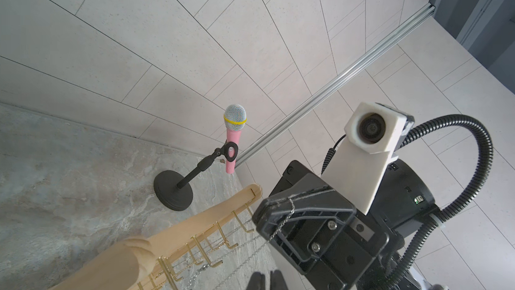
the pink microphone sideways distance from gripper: 7.2 cm to the left
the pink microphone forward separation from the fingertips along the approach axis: 36.6 cm
